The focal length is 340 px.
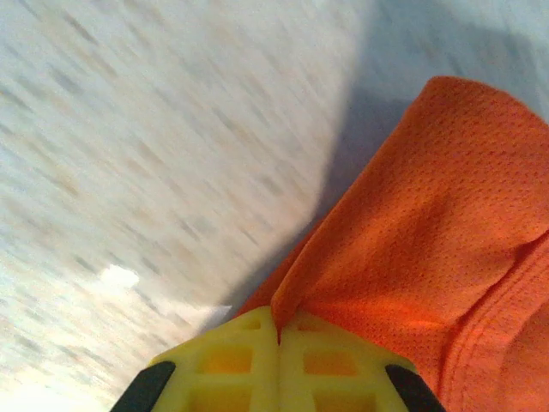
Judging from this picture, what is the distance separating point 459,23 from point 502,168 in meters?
0.037

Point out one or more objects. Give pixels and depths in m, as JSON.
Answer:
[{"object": "speckled table", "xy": [129, 129], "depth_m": 0.080}, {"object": "inside-out t-shirt", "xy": [429, 222], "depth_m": 0.086}]

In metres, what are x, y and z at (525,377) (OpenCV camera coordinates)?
(0.087, 0.059, 0.114)

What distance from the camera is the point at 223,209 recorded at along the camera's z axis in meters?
0.090

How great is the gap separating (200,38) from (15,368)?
0.357ft

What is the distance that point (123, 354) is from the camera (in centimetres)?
10.2

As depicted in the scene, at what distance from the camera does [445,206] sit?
84 mm

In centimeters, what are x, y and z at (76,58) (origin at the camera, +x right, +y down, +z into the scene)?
(-4.4, -3.3, 7.4)

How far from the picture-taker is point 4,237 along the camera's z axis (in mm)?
86

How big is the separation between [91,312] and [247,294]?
0.149 ft

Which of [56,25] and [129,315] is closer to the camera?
[56,25]

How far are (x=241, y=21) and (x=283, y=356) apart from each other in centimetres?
7.3

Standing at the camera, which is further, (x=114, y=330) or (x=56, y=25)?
(x=114, y=330)

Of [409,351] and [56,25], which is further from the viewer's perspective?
[409,351]

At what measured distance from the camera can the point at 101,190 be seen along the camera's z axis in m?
0.084

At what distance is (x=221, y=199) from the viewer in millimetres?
89

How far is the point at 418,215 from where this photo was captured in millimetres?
85

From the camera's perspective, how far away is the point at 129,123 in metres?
0.080
